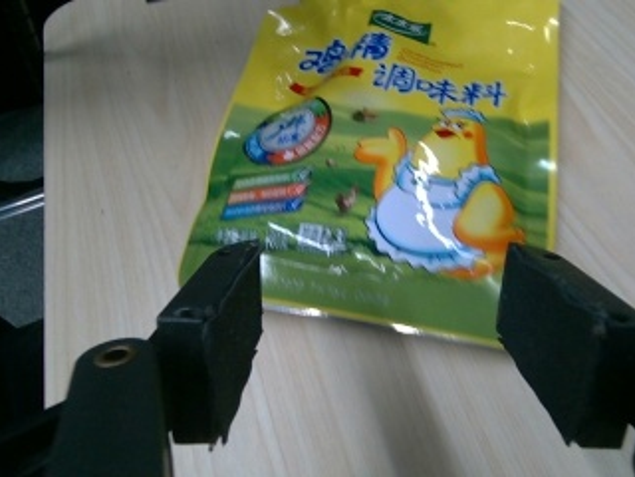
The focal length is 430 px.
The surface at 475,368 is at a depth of fifteen centimetres.
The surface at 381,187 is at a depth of seventeen centimetres.
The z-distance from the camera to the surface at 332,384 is sixteen centimetres.
